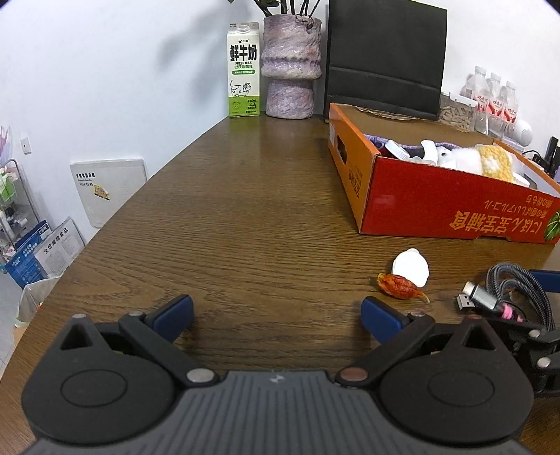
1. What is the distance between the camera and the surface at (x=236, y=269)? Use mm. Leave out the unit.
185
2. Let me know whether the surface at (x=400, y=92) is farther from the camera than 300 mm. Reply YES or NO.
YES
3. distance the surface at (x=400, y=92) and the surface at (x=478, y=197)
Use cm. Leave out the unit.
39.9
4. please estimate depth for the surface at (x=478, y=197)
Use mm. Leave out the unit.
180
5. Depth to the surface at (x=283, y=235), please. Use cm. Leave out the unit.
21.6
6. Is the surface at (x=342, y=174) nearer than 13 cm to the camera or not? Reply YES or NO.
NO
